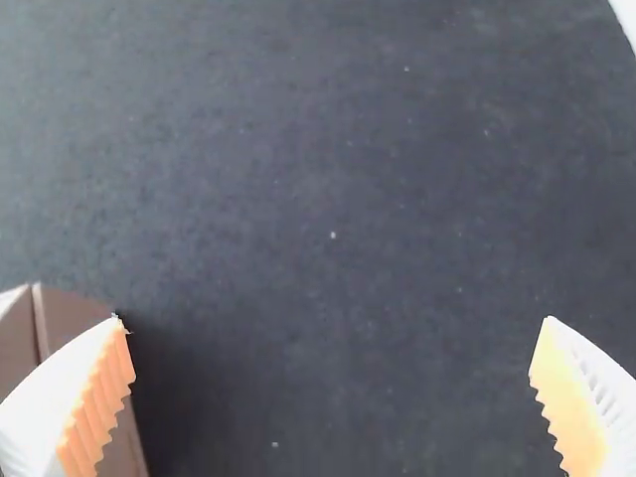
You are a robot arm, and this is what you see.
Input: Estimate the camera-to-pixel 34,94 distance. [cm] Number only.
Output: 39.3
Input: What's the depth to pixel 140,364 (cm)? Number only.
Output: 31.8
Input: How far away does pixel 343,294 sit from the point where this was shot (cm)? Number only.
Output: 31.4
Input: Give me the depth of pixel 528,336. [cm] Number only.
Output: 29.4
